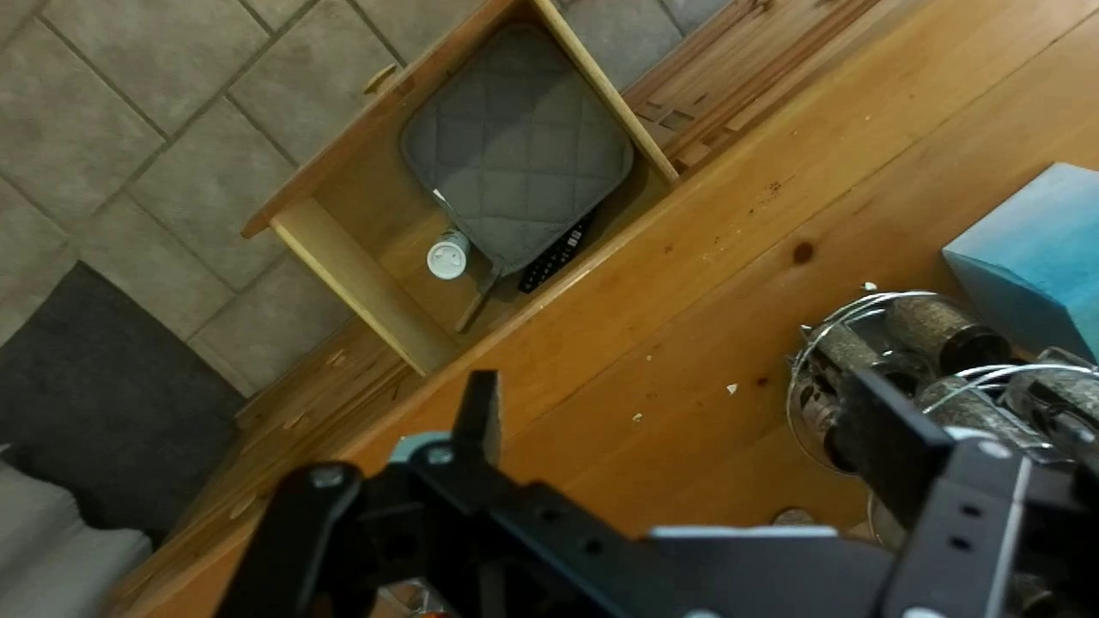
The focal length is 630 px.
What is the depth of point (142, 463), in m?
1.523
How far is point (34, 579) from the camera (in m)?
1.328
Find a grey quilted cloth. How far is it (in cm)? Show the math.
Location: (517, 147)
Endpoints: (456, 74), (577, 220)
Apparent size = √((577 - 456)² + (220 - 74)²) = 190 px
True size ≈ 20.2 cm
Depth = focal length · true size / apparent size = 630 · 20.2 / 190 = 67.0 cm
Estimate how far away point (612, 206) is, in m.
0.731
